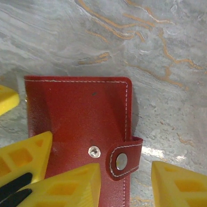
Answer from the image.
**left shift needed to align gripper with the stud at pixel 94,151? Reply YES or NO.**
YES

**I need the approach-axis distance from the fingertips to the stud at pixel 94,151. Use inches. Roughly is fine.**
1 in

